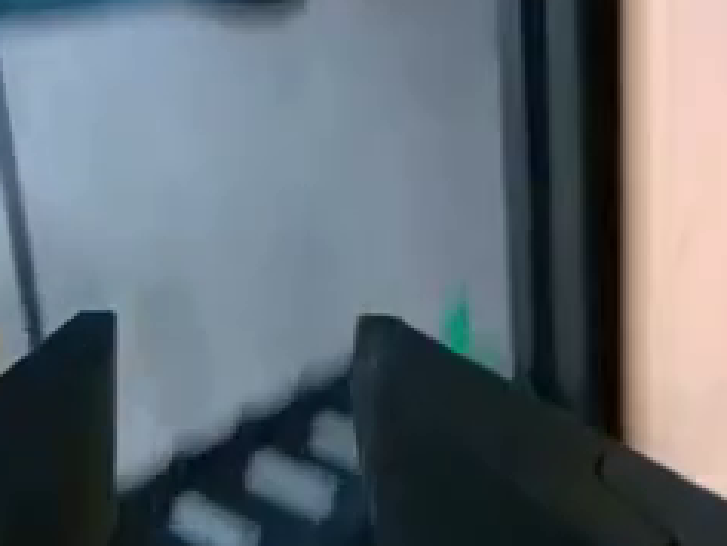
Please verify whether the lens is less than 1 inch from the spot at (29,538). no
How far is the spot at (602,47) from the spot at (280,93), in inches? They're about 34 inches apart.
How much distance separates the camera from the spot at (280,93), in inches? It's about 42 inches away.
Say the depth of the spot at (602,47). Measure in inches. It's roughly 9 inches from the lens.
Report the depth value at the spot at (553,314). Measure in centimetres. 25 centimetres, roughly.
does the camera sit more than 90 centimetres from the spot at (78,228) yes
